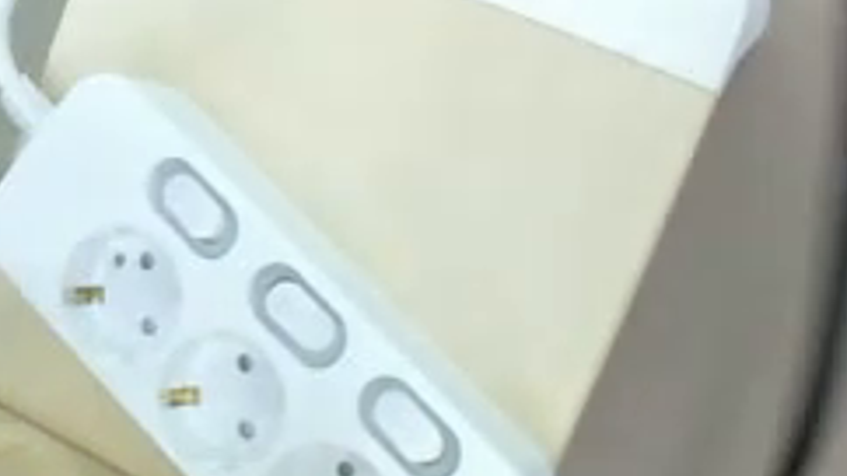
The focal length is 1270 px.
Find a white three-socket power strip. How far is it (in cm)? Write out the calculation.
Position in the image: (271, 365)
Opposite edges: (164, 445), (347, 262)
Size in pixels = sqrt((347 - 164)^2 + (445 - 262)^2) = 259 px
True size: about 7.5 cm
Depth = focal length * true size / size in pixels = 1270 * 7.5 / 259 = 36.8 cm
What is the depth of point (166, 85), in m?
0.389
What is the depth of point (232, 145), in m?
0.369
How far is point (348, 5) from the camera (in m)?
0.365
